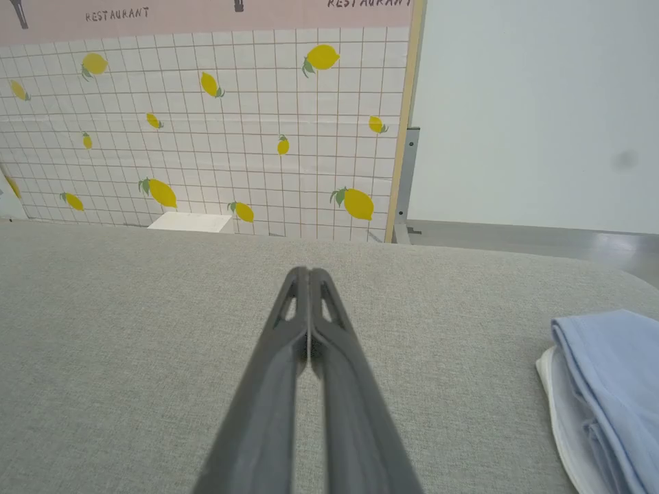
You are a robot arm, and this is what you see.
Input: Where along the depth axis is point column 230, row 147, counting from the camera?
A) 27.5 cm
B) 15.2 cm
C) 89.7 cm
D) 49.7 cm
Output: C
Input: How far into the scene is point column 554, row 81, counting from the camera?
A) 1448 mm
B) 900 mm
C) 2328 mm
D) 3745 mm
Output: B
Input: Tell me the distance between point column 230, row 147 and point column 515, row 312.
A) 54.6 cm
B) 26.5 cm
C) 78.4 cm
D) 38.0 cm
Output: C
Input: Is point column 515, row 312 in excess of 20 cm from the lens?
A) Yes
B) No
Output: A
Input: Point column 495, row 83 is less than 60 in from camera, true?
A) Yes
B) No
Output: A
